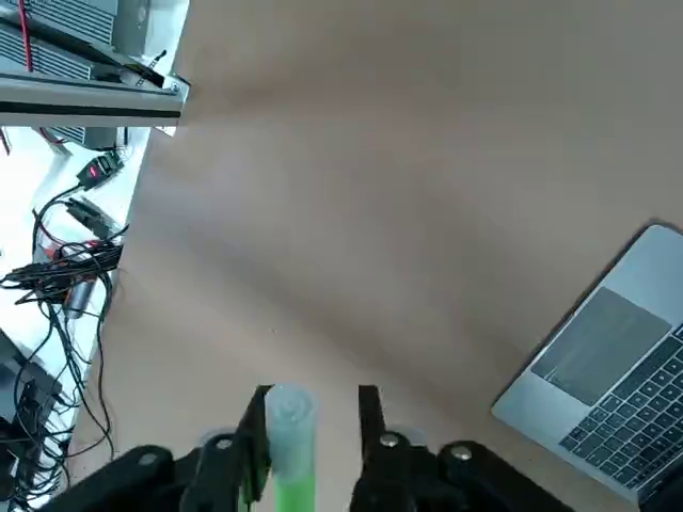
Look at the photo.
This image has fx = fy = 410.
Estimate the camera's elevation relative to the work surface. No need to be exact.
The camera is at 51 centimeters.

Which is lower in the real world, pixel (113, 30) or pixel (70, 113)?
It's pixel (113, 30).

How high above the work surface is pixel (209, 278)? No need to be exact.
Its height is 0 centimeters.

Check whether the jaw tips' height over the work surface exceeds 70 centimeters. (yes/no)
no

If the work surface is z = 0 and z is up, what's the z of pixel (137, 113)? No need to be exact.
It's 9 centimeters up.

